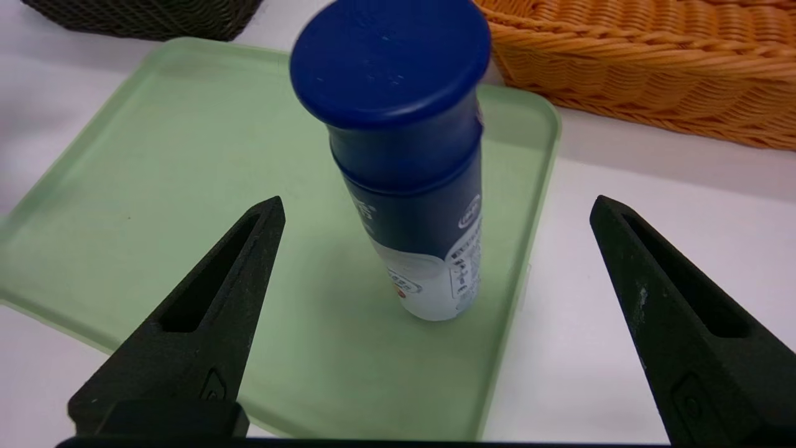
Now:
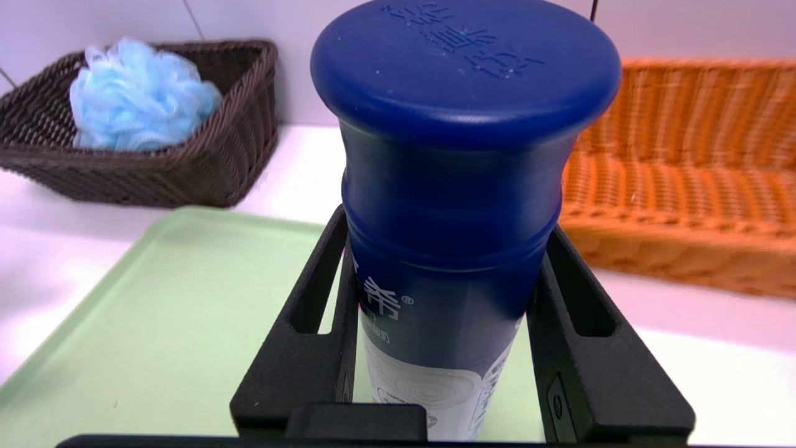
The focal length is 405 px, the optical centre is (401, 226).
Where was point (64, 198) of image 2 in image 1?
[58, 26]
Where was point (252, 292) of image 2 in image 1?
[251, 124]
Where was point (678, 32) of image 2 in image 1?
out of view
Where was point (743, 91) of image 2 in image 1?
out of view
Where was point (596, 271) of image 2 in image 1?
[599, 119]
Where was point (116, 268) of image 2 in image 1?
[117, 96]
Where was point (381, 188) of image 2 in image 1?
on the gripper
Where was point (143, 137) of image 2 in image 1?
out of view
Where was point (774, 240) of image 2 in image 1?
[794, 65]
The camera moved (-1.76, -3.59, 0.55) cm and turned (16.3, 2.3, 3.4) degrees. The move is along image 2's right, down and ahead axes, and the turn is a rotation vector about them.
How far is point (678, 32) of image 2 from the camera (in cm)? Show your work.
In image 1: out of view, so can't triangulate
Depth by eye ≈ 32.2 cm
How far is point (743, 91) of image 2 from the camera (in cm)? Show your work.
In image 1: out of view, so can't triangulate
Depth by eye ≈ 31.9 cm
